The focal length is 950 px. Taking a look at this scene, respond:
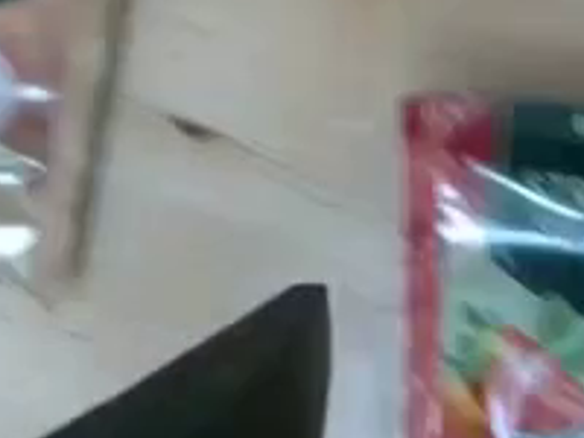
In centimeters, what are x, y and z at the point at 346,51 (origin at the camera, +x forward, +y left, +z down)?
(11.6, -0.7, -2.1)

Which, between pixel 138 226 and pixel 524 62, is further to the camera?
pixel 138 226

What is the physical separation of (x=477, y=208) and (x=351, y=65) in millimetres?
24

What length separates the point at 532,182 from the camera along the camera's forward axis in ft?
0.373

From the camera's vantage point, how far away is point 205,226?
139 mm

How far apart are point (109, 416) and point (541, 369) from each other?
0.225ft

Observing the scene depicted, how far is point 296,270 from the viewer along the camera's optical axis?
138mm

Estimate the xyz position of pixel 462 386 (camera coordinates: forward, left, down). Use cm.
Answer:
(13.4, -2.5, 2.4)

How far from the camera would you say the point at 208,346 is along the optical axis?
9.2 cm

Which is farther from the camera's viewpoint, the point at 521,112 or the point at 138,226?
the point at 138,226

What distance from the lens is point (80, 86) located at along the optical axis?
13.0cm

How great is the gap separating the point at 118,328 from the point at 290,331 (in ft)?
0.226

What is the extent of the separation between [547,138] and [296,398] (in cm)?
4.3

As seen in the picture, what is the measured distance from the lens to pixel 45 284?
15.7 cm

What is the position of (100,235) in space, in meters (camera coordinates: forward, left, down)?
(0.147, 0.027, 0.002)

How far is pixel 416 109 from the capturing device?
11.6 centimetres

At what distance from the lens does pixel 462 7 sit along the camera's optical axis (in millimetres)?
107

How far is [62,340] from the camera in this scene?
0.536 feet

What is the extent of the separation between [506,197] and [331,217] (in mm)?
26

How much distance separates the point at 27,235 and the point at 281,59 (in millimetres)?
53
